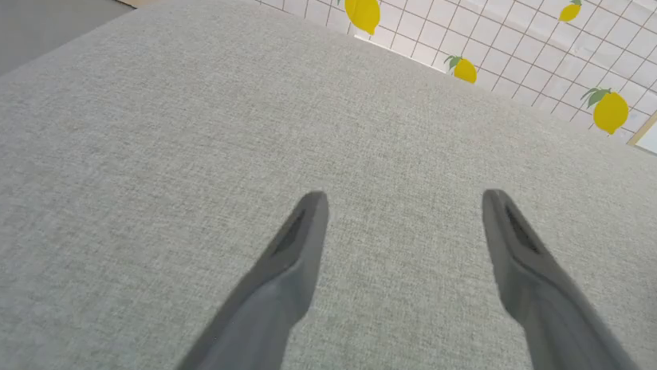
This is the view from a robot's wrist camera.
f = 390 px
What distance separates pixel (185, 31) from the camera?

29.7 cm

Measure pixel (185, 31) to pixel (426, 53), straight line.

64.5 cm

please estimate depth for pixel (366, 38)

85.4 cm

